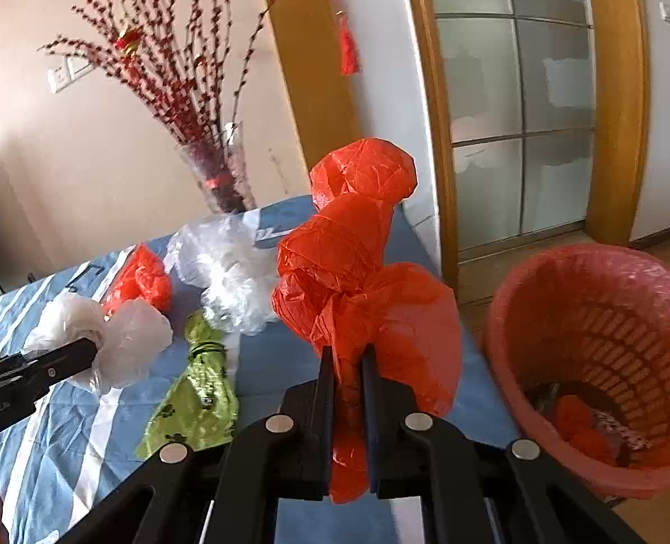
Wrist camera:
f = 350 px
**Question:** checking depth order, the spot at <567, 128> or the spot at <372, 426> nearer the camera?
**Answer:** spot at <372, 426>

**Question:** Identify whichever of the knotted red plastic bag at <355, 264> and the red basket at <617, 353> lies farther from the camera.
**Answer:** red basket

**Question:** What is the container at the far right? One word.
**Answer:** Basket

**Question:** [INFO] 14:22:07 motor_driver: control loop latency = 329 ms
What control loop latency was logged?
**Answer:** The logged control loop latency was 329 ms.

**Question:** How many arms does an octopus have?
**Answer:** An octopus has eight arms.

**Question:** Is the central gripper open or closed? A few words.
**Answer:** Partly closed, gripping something

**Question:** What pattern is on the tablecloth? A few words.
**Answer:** White stripes on blue

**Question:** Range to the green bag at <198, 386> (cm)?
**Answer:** 25.8

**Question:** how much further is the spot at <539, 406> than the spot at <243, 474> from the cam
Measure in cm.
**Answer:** 31.9

